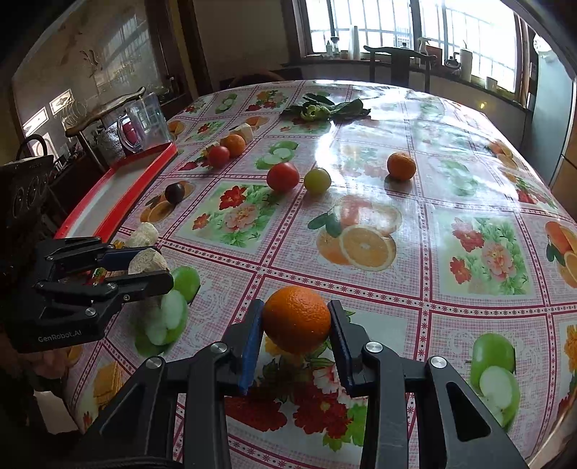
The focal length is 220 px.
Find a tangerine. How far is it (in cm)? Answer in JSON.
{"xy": [295, 315], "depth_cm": 9.6}
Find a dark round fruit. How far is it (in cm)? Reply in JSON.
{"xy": [175, 191], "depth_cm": 24.0}
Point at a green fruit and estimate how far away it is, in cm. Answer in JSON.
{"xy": [187, 280], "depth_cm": 17.1}
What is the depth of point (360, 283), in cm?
15.2
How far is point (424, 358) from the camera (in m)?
0.11
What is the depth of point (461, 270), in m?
0.14
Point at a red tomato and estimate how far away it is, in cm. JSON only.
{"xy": [283, 176], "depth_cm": 21.5}
